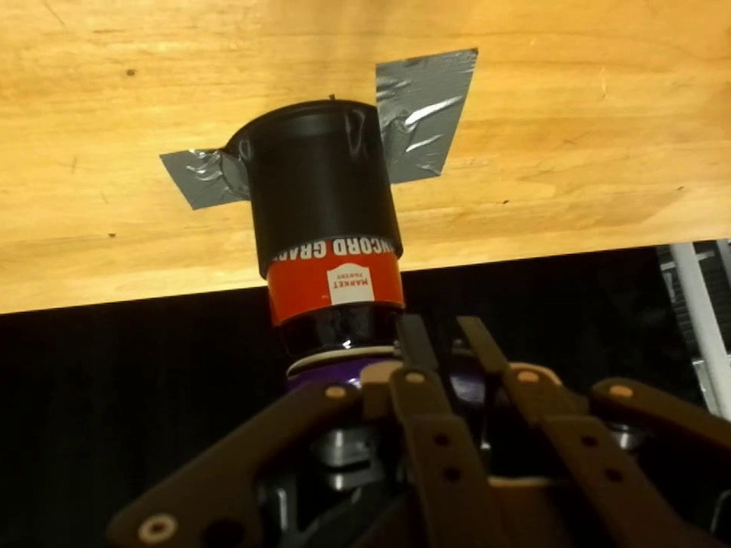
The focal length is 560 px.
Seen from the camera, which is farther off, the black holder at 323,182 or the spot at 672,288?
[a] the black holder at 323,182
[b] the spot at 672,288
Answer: [b]
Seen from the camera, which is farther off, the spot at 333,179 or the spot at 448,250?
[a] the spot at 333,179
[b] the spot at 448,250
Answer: [b]
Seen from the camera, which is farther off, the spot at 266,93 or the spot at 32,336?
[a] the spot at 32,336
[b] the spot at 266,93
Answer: [a]
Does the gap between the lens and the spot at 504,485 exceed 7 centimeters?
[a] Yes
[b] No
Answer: [a]
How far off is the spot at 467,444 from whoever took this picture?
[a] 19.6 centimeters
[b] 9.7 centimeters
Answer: [b]
